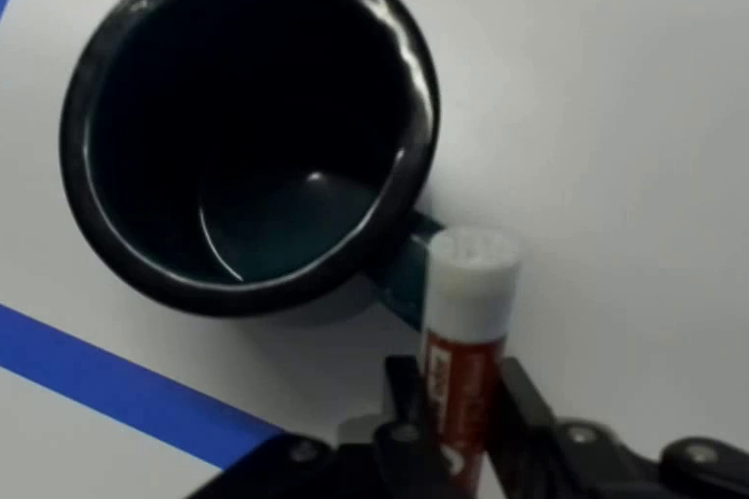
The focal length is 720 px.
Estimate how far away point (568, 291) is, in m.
0.260
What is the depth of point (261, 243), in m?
0.275
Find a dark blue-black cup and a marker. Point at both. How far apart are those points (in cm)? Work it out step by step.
Dark blue-black cup: pixel (252, 104), depth ≈ 27.1 cm
Marker: pixel (473, 252), depth ≈ 14.4 cm
Offset across the image ≈ 8.9 cm
Depth offset = 27.1 − 14.4 = 12.7 cm
Total distance = √(offset across the image² + depth offset²) = √(8.9² + 12.7²) = 15.5 cm
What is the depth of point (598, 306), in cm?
25.7
